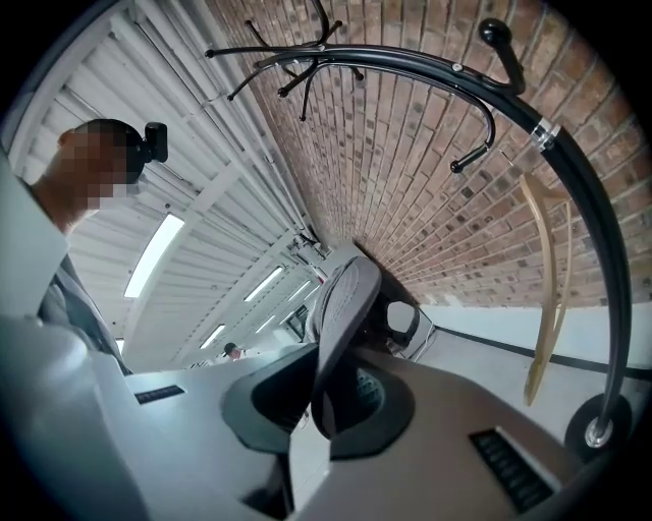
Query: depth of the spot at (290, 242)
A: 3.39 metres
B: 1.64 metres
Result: A
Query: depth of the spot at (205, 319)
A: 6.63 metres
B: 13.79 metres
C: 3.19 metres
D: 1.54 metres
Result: C
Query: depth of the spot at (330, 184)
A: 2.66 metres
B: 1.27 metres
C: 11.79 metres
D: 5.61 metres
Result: B
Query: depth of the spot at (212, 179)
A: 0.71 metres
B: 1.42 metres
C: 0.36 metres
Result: B
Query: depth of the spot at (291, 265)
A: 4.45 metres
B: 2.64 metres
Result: A
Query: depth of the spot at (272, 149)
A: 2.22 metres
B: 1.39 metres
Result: B
